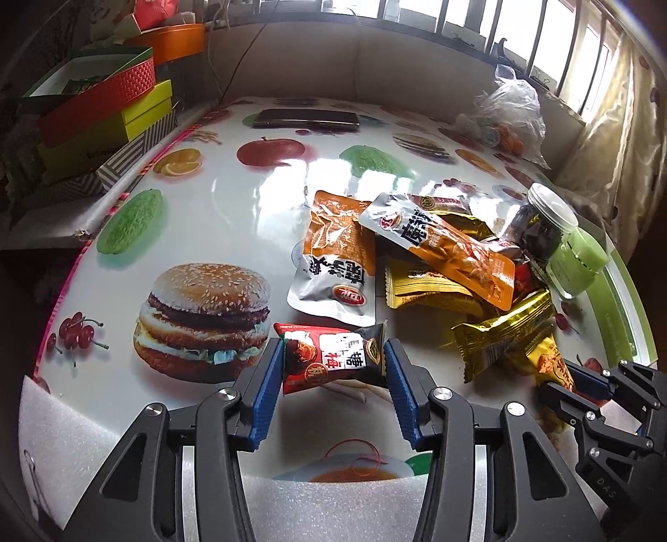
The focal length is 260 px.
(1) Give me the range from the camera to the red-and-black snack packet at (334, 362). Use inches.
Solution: 4.4
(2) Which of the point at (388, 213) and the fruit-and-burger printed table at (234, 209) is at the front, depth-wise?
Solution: point at (388, 213)
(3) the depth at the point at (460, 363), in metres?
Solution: 0.143
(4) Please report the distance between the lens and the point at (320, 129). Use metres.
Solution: 0.334
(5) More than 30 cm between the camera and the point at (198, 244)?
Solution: Nope
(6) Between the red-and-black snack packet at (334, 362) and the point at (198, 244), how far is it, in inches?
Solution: 5.5
